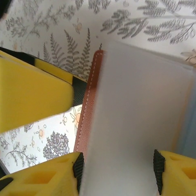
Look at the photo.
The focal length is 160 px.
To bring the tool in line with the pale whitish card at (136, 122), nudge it right.
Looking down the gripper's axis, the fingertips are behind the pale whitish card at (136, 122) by 2 cm.
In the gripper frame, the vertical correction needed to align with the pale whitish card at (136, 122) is 1 cm up.
